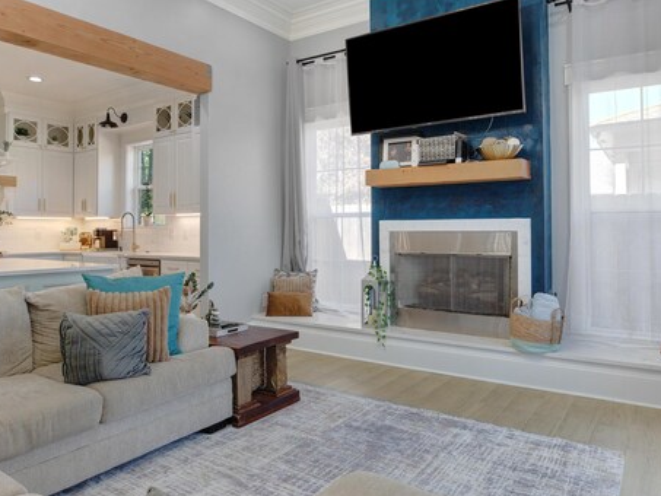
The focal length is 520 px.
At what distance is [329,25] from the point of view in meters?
5.30

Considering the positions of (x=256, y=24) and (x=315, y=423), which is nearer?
(x=315, y=423)

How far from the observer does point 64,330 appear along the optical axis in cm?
231

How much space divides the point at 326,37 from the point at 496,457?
4281 millimetres

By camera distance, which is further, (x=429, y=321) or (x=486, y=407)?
(x=429, y=321)

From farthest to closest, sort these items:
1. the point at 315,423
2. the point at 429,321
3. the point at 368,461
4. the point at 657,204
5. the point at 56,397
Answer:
the point at 429,321 → the point at 657,204 → the point at 315,423 → the point at 368,461 → the point at 56,397

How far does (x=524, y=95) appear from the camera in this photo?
158 inches

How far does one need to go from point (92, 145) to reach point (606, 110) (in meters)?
6.30

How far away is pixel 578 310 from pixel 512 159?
1.26 m

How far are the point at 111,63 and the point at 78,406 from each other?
2.62m

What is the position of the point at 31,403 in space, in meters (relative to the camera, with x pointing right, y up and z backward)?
(-1.18, -0.62, -1.99)

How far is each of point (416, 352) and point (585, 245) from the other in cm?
151

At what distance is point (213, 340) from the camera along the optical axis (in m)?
3.11

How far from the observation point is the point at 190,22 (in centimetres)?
437

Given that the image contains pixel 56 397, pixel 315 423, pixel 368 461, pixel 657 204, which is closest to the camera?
pixel 56 397

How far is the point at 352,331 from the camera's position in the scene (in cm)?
456

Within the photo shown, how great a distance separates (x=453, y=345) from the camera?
4119 millimetres

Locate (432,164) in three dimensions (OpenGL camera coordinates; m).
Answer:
(0.83, 0.68, -4.35)

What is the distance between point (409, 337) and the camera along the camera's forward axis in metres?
4.33

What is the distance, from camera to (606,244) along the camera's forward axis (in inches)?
158

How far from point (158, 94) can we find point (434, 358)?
469cm

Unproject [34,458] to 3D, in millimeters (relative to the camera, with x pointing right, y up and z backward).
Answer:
(-1157, -823, -1956)
